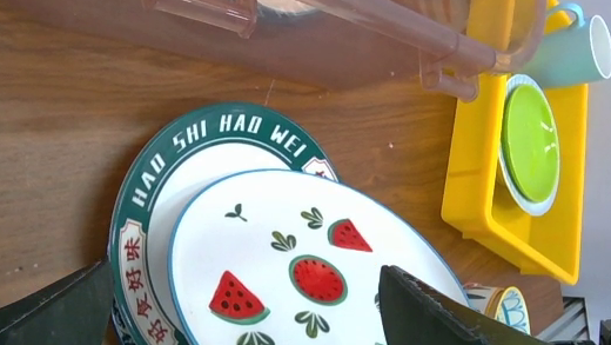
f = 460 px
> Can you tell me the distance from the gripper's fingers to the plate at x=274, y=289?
The Euclidean distance from the gripper fingertips to the plate at x=274, y=289 is 13.4 cm.
